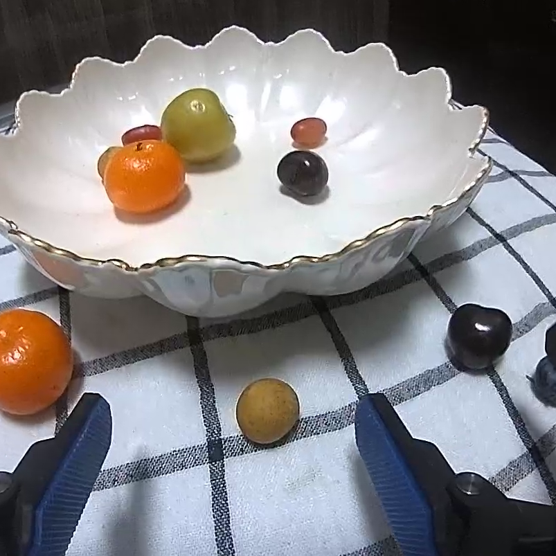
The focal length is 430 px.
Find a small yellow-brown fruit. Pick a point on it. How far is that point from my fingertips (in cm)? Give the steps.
Where the fingertips would meet: at (231, 399), depth ≈ 13.1 cm
Small yellow-brown fruit: at (267, 411), depth ≈ 13.8 cm
Ahead = object depth - fingertip depth = 13.8 - 13.1 = 0.7 cm
Right of the fingertips ≈ 1.2 cm
Down from the fingertips ≈ 0.6 cm
Distance = sqrt(ahead^2 + right^2 + down^2) = sqrt(0.7^2 + 1.2^2 + 0.6^2) = 1.5 cm
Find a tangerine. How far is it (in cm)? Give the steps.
Pixel: (143, 176)
Edges: (104, 187), (185, 169)
Span in the image = sqrt((185 - 104)^2 + (187 - 169)^2) = 83 px
Real span ≈ 4.5 cm
Distance from the camera = focal length * real span / span in the image = 430 * 4.5 / 83 = 23.3 cm
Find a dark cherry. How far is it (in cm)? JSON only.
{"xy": [479, 336], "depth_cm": 14.8}
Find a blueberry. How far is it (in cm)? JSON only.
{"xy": [554, 383], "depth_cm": 13.3}
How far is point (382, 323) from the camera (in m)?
0.181
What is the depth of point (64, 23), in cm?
53.8
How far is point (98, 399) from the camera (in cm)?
11.0
